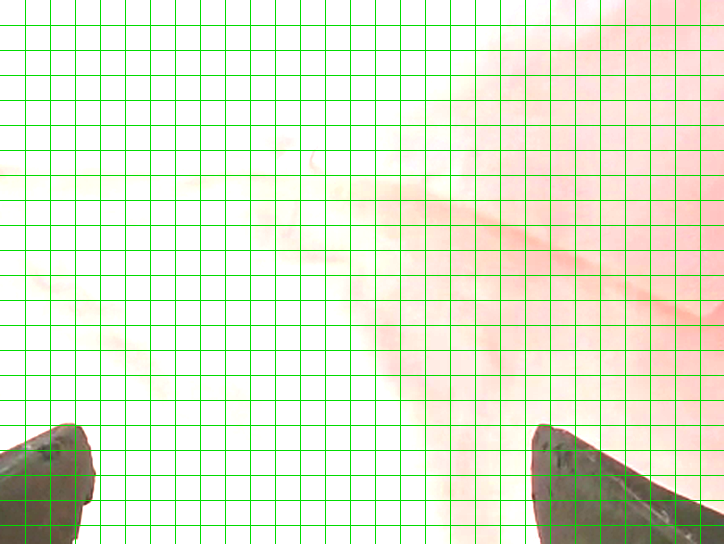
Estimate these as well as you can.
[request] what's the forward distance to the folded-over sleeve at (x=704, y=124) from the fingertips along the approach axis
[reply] 6 centimeters.
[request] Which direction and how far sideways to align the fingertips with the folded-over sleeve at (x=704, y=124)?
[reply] Right by 9 centimeters.
